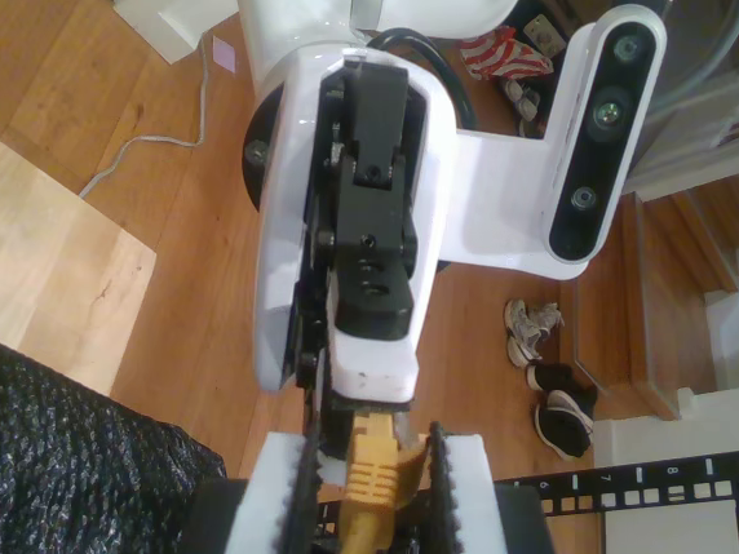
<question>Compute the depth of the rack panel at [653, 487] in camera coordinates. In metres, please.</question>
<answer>0.53 m</answer>
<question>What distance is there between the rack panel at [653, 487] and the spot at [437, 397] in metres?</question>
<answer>2.10 m</answer>
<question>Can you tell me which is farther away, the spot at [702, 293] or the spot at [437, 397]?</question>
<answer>the spot at [702, 293]</answer>
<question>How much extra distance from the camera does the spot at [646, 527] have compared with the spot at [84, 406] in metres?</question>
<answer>2.53 m</answer>
